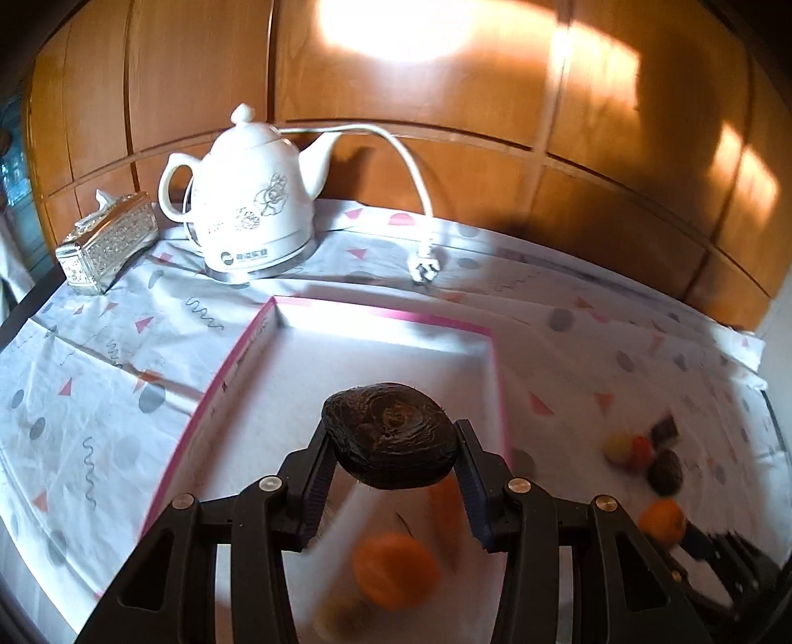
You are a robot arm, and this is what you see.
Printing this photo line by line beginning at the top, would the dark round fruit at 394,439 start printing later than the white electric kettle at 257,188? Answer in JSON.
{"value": "yes"}
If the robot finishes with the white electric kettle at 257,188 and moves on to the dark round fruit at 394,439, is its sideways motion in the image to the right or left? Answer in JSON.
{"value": "right"}
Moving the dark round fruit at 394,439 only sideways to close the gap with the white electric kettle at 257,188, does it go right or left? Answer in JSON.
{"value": "left"}
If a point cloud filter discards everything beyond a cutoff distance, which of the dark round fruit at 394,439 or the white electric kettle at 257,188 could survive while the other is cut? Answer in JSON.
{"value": "the dark round fruit"}
